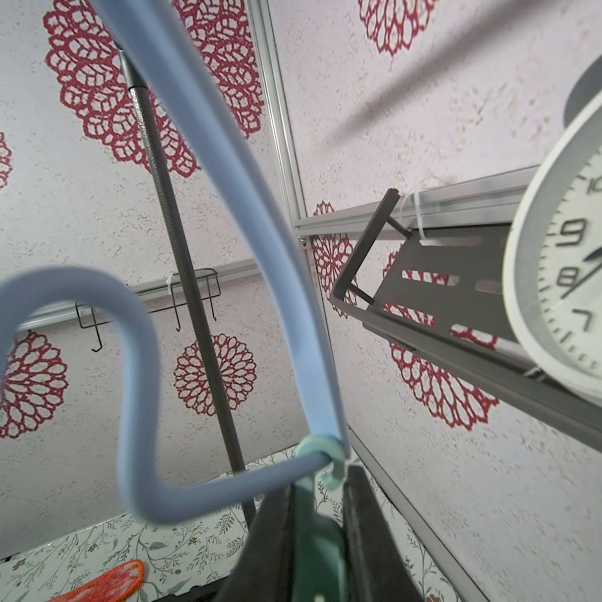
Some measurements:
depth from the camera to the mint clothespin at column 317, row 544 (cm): 6.8
